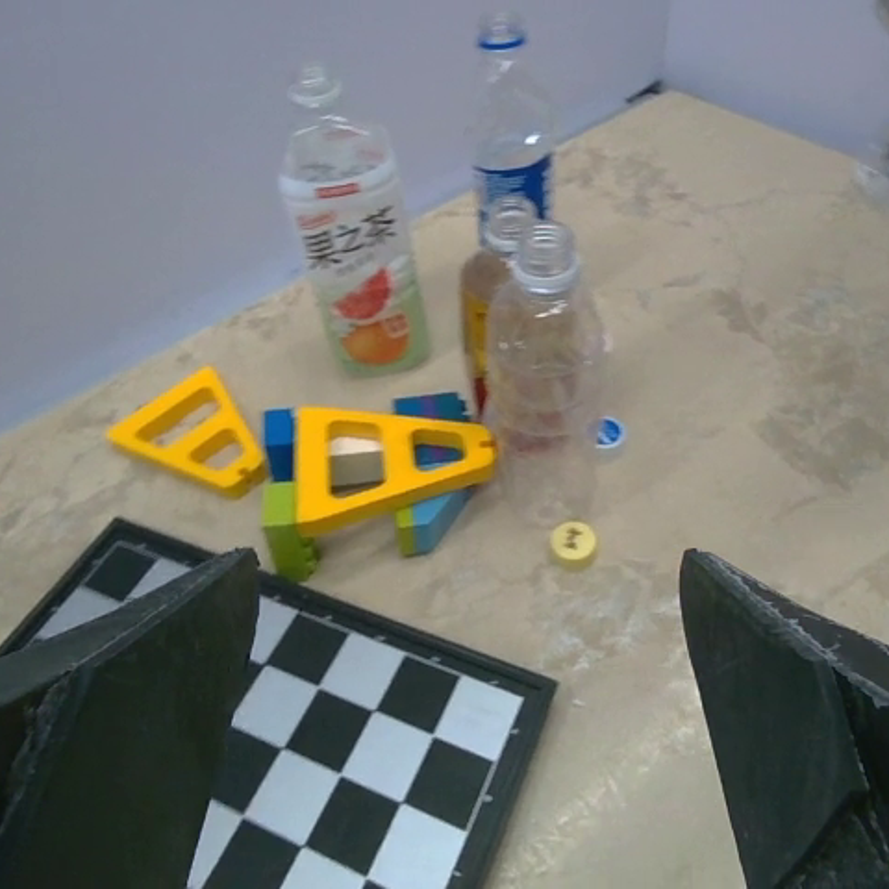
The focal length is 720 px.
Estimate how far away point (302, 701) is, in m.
0.39
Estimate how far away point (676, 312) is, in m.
0.61
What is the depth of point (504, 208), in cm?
40.5
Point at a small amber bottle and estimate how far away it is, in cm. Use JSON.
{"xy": [476, 278], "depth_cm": 42.2}
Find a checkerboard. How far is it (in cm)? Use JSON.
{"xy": [380, 739], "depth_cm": 37.4}
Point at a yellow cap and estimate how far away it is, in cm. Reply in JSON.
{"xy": [575, 541], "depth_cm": 45.8}
